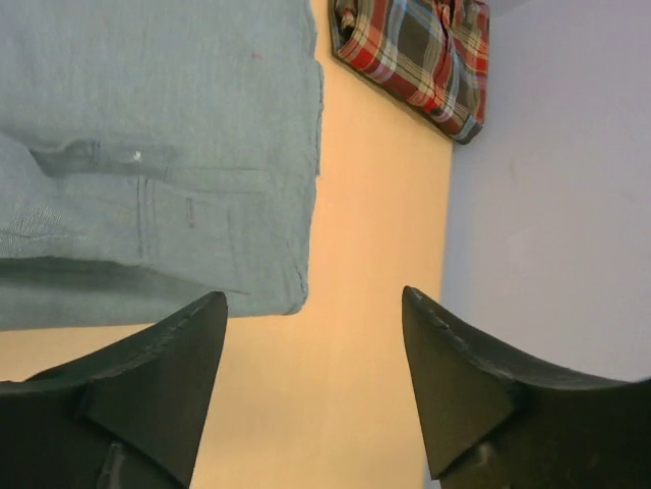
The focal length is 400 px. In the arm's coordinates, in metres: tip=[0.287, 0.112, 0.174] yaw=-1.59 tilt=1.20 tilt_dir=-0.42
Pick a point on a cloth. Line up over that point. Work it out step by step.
Cloth: pixel (161, 119)
Spot straight below the gripper: (154, 305)
Offset right in the image ≈ -0.006 m
Offset up in the image ≈ 0.119 m
Image right, in the arm's axes = (cos(yaw), sin(yaw)) = (cos(-1.59), sin(-1.59)) = (-0.019, -1.000)
Image up, in the arm's axes = (-sin(yaw), cos(yaw)) = (1.000, -0.019)
Move = offset right × image right + offset up × image up = -0.006 × (-0.019, -1.000) + 0.119 × (1.000, -0.019) = (0.119, 0.004) m
New position = tip + move = (0.287, 0.112) + (0.119, 0.004) = (0.406, 0.116) m
Length of the move = √(0.119² + 0.004²) = 0.119 m
Lined up to begin with (within 0.02 m)? 0.119 ≥ 0.02, so no
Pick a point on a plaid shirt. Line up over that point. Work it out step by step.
Plaid shirt: pixel (421, 48)
Spot straight below the gripper: (154, 305)
Offset right in the image ≈ 0.254 m
Offset up in the image ≈ 0.279 m
Image right, in the arm's axes = (cos(yaw), sin(yaw)) = (cos(-1.59), sin(-1.59)) = (-0.019, -1.000)
Image up, in the arm's axes = (-sin(yaw), cos(yaw)) = (1.000, -0.019)
Move = offset right × image right + offset up × image up = 0.254 × (-0.019, -1.000) + 0.279 × (1.000, -0.019) = (0.274, -0.259) m
New position = tip + move = (0.287, 0.112) + (0.274, -0.259) = (0.561, -0.147) m
Length of the move = √(0.274² + (-0.259)²) = 0.377 m
Lined up to begin with (within 0.02 m)? 0.377 ≥ 0.02, so no
